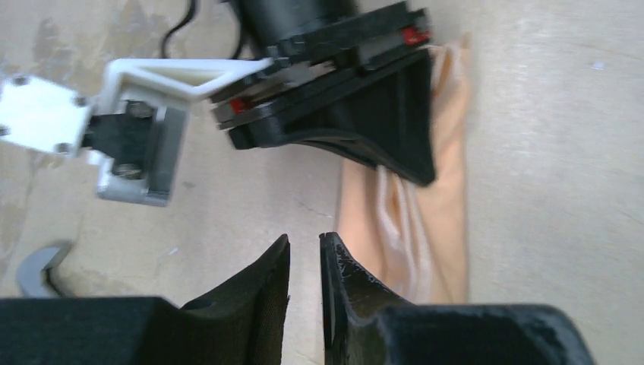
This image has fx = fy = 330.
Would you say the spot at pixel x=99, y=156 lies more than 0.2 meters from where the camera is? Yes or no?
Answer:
No
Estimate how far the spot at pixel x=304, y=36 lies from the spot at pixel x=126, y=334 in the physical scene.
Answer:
0.106 meters
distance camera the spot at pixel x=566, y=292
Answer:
0.203 meters
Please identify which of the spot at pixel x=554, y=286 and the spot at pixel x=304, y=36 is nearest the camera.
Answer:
The spot at pixel x=304, y=36
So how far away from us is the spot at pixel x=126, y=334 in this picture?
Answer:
0.035 meters
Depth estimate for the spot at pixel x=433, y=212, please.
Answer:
0.215 meters
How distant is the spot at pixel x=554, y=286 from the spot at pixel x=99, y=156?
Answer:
0.250 meters
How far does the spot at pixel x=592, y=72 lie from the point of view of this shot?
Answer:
0.201 meters
